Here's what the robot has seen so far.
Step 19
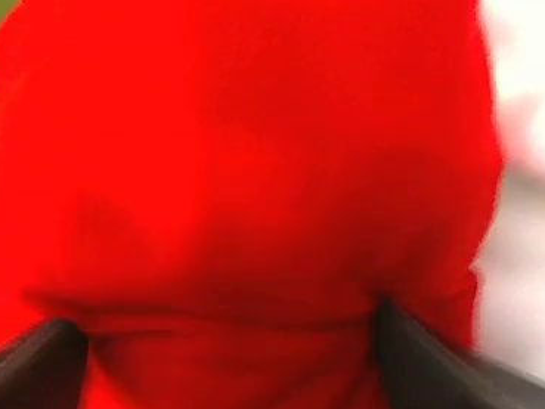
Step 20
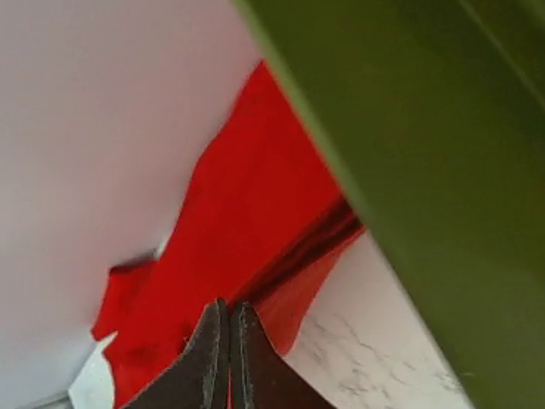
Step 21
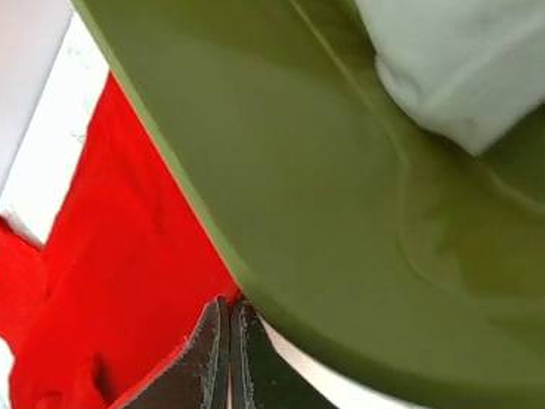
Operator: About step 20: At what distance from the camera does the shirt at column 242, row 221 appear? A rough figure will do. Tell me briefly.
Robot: 454 millimetres, roughly.
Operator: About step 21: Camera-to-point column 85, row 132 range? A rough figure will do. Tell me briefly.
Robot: That's 499 millimetres.
